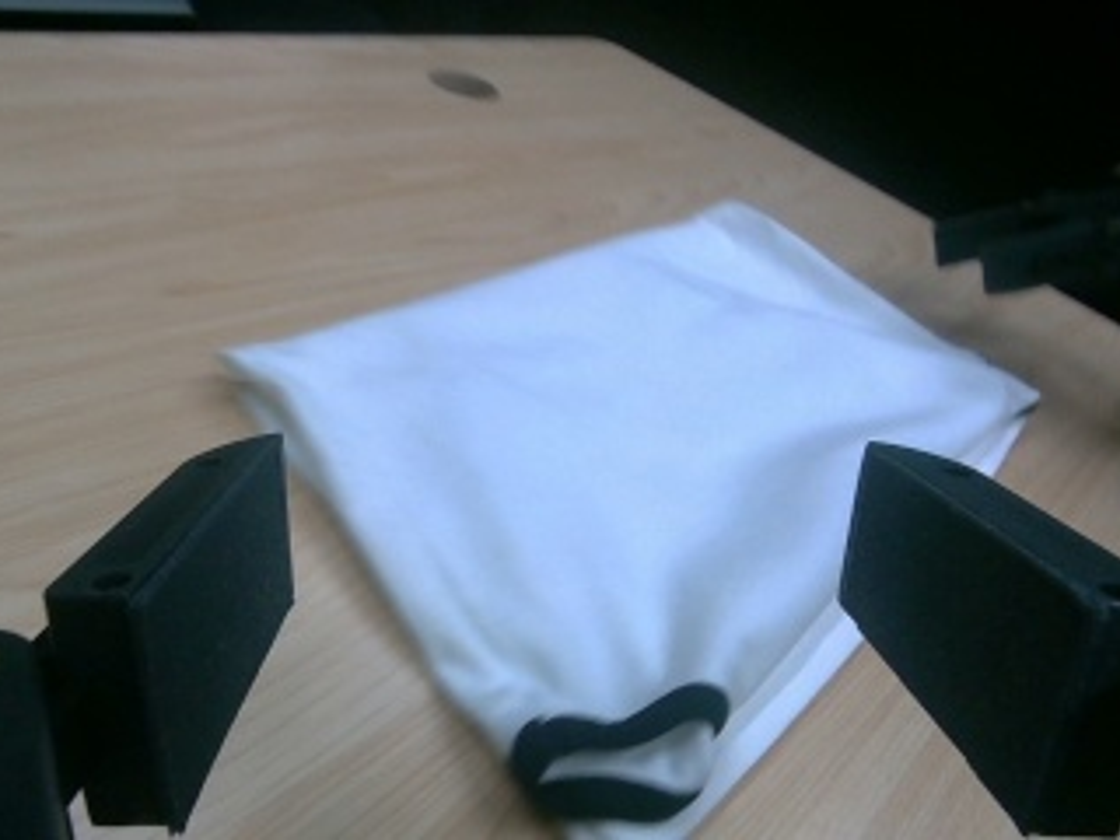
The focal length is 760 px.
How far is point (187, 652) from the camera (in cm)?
7.0
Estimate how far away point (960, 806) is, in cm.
20.2
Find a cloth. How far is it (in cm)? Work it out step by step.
Pixel: (628, 435)
Edge pixels: (442, 294), (850, 657)
Apparent span = √((850 - 442)² + (657 - 294)²) = 546 px
Real span ≈ 19.0 cm
Distance from the camera = focal length · real span / apparent span = 760 · 19.0 / 546 = 26.4 cm
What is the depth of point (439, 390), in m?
0.265
